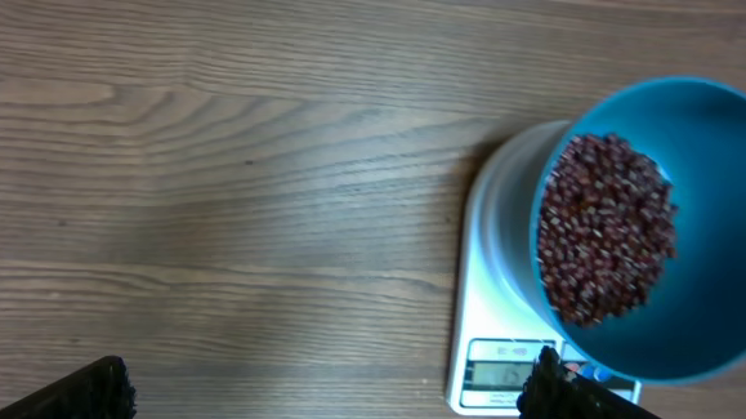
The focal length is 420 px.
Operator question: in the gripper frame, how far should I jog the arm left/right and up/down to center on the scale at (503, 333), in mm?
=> right 123 mm; down 128 mm
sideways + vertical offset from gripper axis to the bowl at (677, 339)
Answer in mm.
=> right 214 mm; down 102 mm
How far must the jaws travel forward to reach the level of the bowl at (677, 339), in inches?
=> around 5.3 in
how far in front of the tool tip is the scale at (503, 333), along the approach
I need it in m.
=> around 0.173 m
